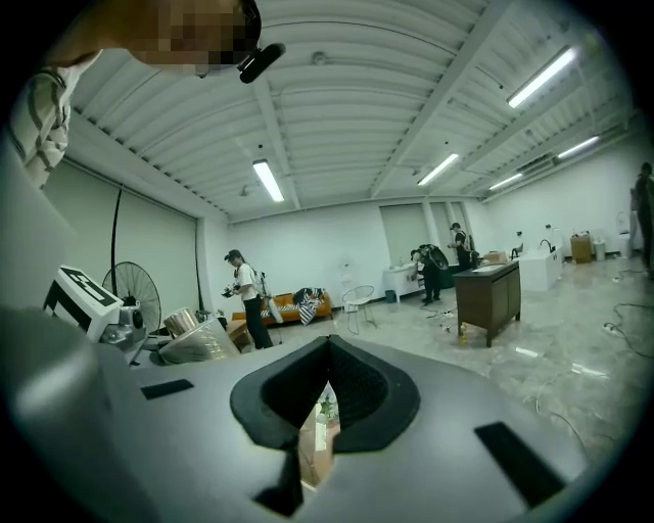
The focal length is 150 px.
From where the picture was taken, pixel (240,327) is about 2.04 metres away.
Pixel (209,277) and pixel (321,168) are 2.94 metres apart.
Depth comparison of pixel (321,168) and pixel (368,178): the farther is pixel (368,178).
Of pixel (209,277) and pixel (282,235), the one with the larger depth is pixel (282,235).
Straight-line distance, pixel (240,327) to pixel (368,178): 3.67 metres.
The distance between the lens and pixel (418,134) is 1.56 metres.
